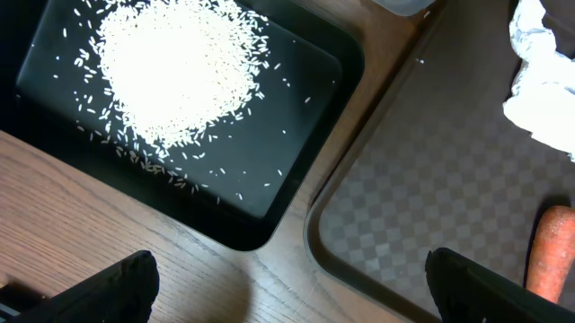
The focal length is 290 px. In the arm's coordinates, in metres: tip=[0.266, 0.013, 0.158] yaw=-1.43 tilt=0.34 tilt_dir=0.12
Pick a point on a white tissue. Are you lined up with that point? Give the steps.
White tissue: at (540, 107)
Spot straight below the gripper: (287, 178)
Error right in the image ~ 0.212 m
Error up in the image ~ 0.064 m
Image right, in the arm's axes = (cos(yaw), sin(yaw)) = (cos(-1.43), sin(-1.43)) = (0.140, -0.990)
Image up, in the arm's axes = (-sin(yaw), cos(yaw)) = (0.990, 0.140)
Move = error right * image right + error up * image up = 0.212 * (0.140, -0.990) + 0.064 * (0.990, 0.140) = (0.093, -0.201) m
New position = tip + move = (0.266, 0.013) + (0.093, -0.201) = (0.359, -0.188) m
Length of the move = sqrt(0.093**2 + (-0.201)**2) = 0.221 m
Lined up (within 0.02 m)? 0.221 >= 0.02, so no
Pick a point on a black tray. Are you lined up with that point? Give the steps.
Black tray: at (314, 48)
Spot straight below the gripper: (287, 178)
Error right in the image ~ 0.023 m
Error up in the image ~ 0.111 m
Image right, in the arm's axes = (cos(yaw), sin(yaw)) = (cos(-1.43), sin(-1.43)) = (0.140, -0.990)
Image up, in the arm's axes = (-sin(yaw), cos(yaw)) = (0.990, 0.140)
Move = error right * image right + error up * image up = 0.023 * (0.140, -0.990) + 0.111 * (0.990, 0.140) = (0.113, -0.007) m
New position = tip + move = (0.266, 0.013) + (0.113, -0.007) = (0.379, 0.006) m
Length of the move = sqrt(0.113**2 + (-0.007)**2) = 0.113 m
Lined up (within 0.02 m)? 0.113 >= 0.02, so no
